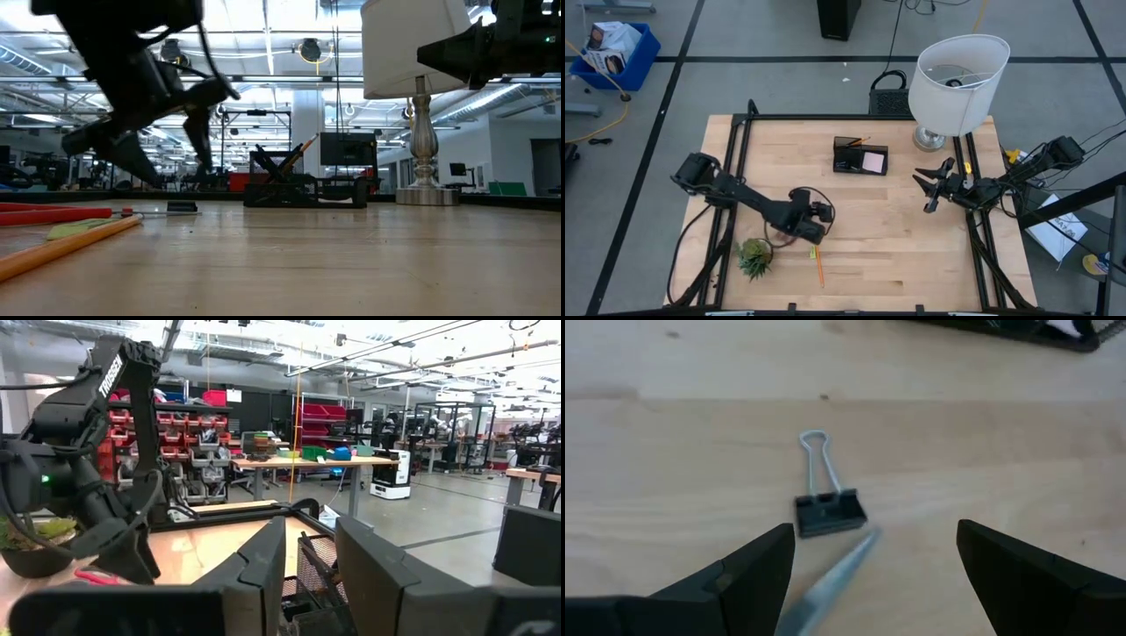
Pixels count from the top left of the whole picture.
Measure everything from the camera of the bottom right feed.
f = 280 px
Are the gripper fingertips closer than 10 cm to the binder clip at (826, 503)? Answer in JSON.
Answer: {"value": true}
